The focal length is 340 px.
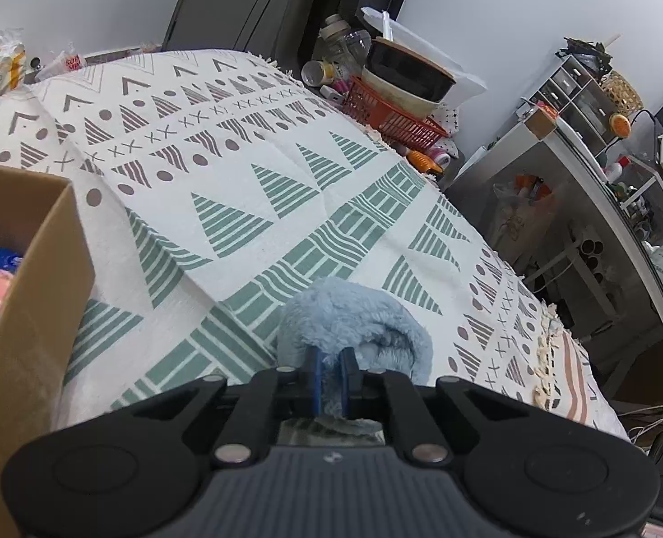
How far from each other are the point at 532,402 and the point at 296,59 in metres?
0.764

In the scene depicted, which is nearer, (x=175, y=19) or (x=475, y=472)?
(x=475, y=472)

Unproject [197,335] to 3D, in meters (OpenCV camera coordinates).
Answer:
(-0.087, 0.043, 0.204)

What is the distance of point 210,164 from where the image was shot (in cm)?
31.2

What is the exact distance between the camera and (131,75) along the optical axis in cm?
32.9

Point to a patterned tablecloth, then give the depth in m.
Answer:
(254, 191), 0.317 m

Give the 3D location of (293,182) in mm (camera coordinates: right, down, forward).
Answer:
(-40, -92, 350)

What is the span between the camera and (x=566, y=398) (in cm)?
36.6

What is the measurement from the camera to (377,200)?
408 millimetres

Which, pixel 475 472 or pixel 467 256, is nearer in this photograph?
pixel 475 472

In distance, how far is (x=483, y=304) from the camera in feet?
1.294

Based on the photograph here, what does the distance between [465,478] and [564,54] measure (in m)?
0.942

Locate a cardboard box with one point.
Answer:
(33, 290)

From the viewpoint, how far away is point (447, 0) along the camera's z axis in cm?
66.9

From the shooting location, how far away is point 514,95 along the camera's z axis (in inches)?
28.48

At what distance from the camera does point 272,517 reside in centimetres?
4.2

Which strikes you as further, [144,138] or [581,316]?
[581,316]

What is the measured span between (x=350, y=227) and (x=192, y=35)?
1364 mm

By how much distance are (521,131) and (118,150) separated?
53.8 cm
